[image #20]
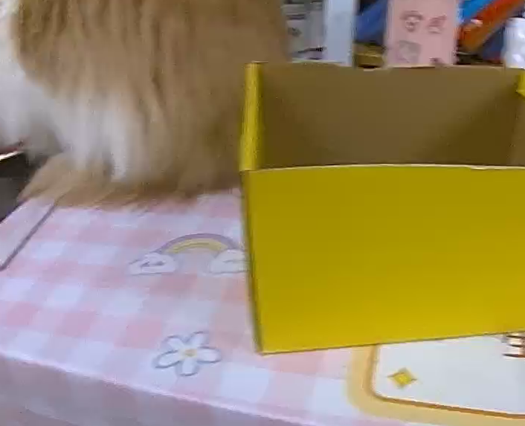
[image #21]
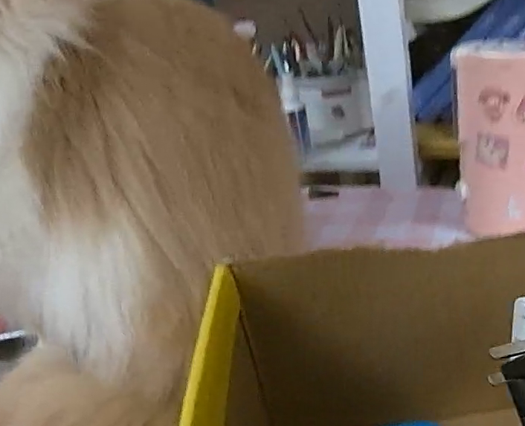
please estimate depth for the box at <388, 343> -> 26.1 centimeters
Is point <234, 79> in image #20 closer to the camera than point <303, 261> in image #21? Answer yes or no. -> No
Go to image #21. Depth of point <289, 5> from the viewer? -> 83.6 centimeters
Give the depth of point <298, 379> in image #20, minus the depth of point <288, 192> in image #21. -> -4.9 centimeters
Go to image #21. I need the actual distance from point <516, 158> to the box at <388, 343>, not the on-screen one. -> 23.3 centimeters
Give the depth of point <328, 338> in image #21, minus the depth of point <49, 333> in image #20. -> -9.9 centimeters
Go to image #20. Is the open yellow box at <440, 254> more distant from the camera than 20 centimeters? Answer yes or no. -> Yes
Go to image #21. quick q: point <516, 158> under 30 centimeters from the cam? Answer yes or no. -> No
